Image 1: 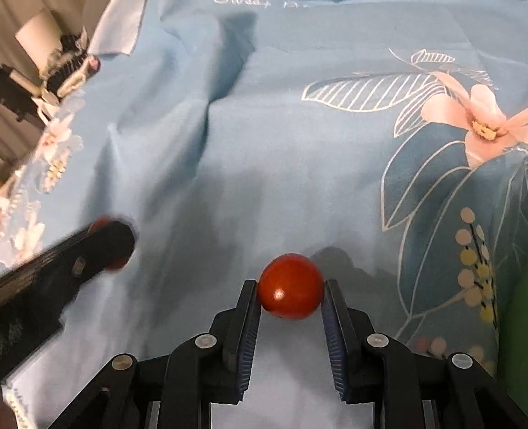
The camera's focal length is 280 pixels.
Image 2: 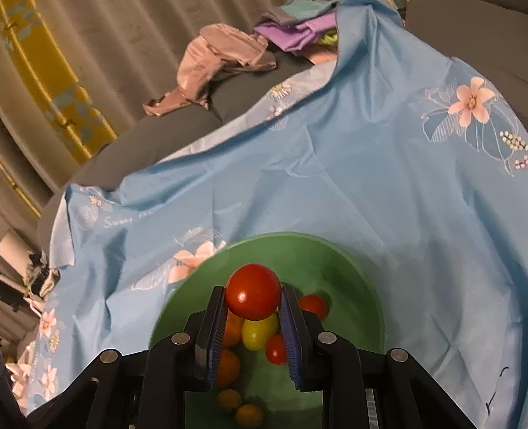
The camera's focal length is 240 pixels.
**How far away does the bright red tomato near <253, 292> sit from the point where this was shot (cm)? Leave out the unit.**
10

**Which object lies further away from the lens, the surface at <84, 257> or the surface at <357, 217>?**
surface at <84, 257>

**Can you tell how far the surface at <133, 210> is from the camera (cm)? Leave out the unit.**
59

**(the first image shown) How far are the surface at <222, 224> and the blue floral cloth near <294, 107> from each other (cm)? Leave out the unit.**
9

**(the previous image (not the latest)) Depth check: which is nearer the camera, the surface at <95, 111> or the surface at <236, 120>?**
surface at <236, 120>

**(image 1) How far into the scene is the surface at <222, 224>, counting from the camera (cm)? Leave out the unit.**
19

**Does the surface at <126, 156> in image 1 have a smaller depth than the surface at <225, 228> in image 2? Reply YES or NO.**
YES

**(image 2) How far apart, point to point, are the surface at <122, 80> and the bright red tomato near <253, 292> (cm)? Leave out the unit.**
107

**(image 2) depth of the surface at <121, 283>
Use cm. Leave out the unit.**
40

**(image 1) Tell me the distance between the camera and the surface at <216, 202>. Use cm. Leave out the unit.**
20

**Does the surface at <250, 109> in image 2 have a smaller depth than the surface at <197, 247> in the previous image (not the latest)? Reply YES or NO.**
NO

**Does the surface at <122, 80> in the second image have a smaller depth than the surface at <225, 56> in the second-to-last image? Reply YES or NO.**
NO

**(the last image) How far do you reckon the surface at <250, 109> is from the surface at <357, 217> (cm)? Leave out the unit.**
35

